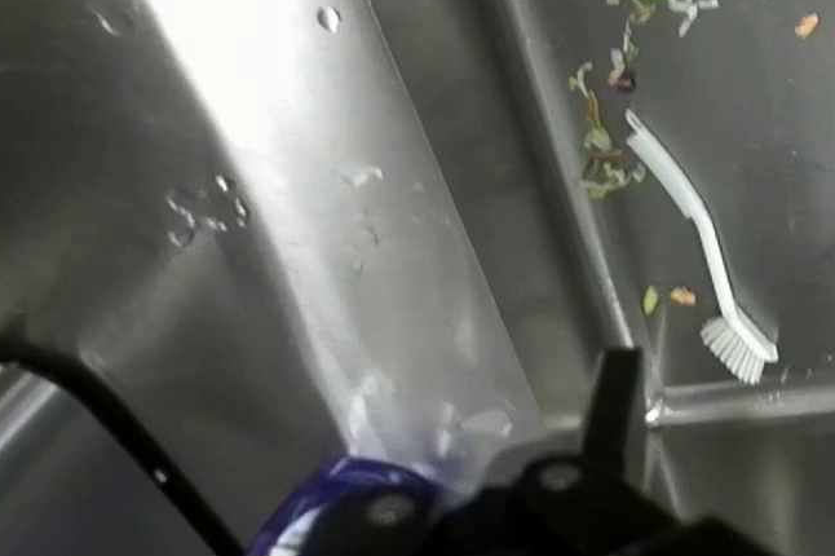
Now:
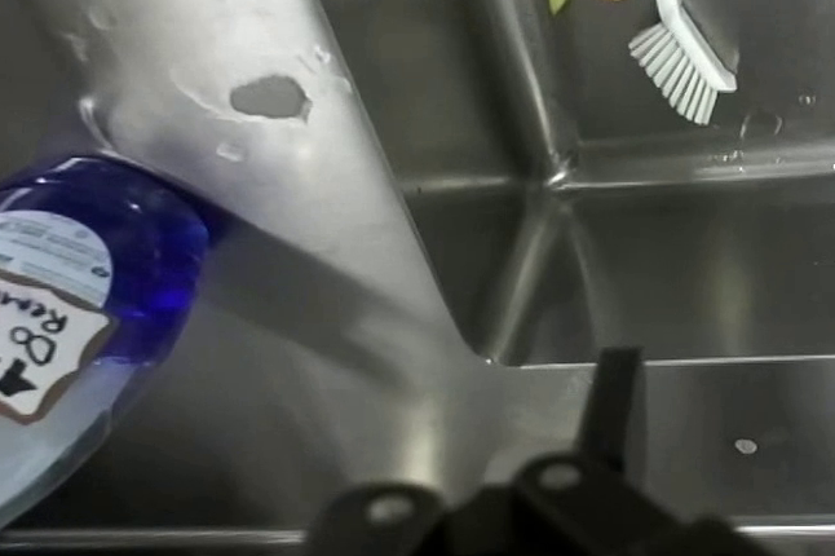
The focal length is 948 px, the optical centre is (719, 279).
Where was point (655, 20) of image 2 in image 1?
[719, 315]
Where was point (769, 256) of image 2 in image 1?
[810, 478]
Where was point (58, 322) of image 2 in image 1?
out of view
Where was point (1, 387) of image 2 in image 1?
out of view
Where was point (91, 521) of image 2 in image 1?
out of view
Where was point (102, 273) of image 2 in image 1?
hidden
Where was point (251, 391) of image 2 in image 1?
out of view
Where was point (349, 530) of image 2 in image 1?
on the gripper
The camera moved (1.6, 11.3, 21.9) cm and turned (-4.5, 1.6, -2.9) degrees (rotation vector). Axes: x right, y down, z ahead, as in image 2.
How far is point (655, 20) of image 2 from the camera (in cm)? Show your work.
In image 1: (719, 315)
Lens distortion: small
Corrected for the turn = (719, 315) rotated by (4.5, -1.6, 2.9) degrees = (693, 240)
Disparity in y = 240 − 20 = 220 px
Pixels from centre = 240 − 279 = -39 px
Depth = (focal length × move down − pixels from centre × move ahead) ÷ disparity = (948 × 11.3 − (-39) × 21.9) ÷ 220 = (10712.4 − (-854.1)) ÷ 220 = 11566.5 ÷ 220 = 52.6 cm
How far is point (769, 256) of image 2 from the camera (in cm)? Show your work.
In image 1: (810, 478)
Lens distortion: small
Corrected for the turn = (810, 478) rotated by (4.5, -1.6, 2.9) degrees = (774, 405)
Disparity in y = 405 − 256 = 149 px
Pixels from centre = 405 − 279 = 126 px
Depth = (focal length × move down − pixels from centre × move ahead) ÷ disparity = (948 × 11.3 − 126 × 21.9) ÷ 149 = (10712.4 − 2759.4) ÷ 149 = 7953 ÷ 149 = 53.4 cm
